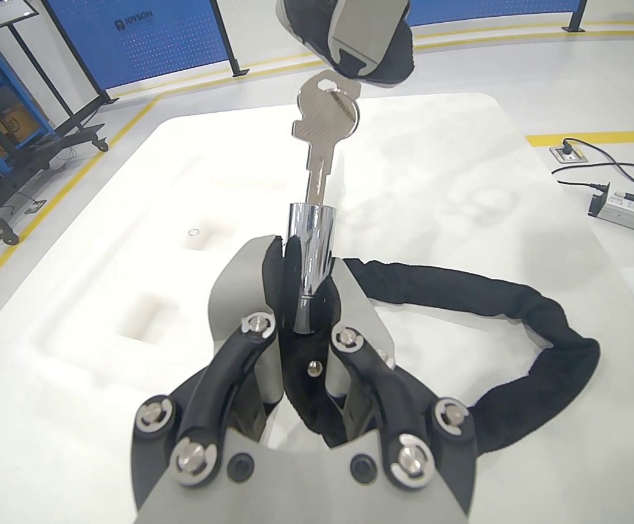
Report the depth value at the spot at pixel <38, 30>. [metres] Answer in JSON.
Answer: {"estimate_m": 2.242}
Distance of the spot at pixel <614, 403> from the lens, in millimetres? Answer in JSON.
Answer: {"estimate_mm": 174}
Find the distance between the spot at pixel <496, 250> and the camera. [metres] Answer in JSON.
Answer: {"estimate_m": 0.264}
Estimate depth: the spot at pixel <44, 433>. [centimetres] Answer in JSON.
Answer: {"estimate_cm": 19.2}
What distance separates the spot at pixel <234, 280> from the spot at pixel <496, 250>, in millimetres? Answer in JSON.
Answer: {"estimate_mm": 256}
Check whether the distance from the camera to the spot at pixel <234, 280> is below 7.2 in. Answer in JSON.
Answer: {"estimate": true}
